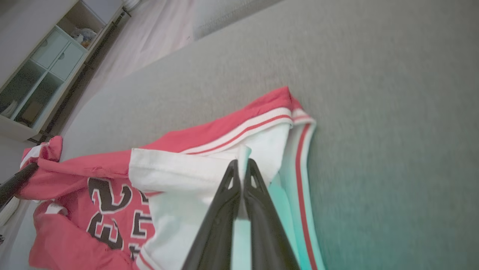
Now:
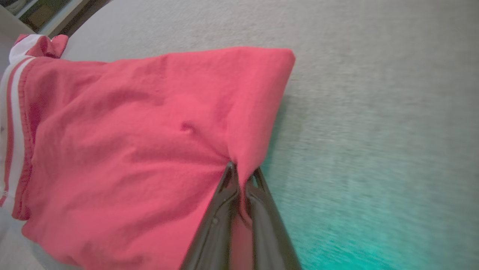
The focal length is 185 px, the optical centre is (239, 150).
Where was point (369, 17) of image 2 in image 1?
[254, 99]
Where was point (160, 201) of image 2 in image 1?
[146, 260]
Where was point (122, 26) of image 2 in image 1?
[105, 125]
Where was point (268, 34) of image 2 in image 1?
[198, 122]
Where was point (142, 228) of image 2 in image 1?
out of view
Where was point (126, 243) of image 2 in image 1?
out of view
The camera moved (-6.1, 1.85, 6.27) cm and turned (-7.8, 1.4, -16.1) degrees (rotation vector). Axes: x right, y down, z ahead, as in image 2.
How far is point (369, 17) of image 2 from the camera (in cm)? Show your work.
Same point in image 1: (254, 99)
Lens distortion: too large to triangulate
Depth by eye ≈ 12.3 cm
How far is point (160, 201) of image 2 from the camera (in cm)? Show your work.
Same point in image 1: (146, 260)
Lens distortion: small
Corrected for the turn = (146, 260) rotated by (7.8, -1.4, 16.1) degrees = (124, 201)
Parallax in x = 124 - 160 = -36 px
Pixels from centre = 124 - 239 = -115 px
Depth = (focal length · move right - pixels from centre · move ahead) / parallax = (185 · (-6.1) - (-115) · 6.27) / (-36) = (-1128.5 - (-721.05)) / (-36) = -407.45 / (-36) = 11.3 cm
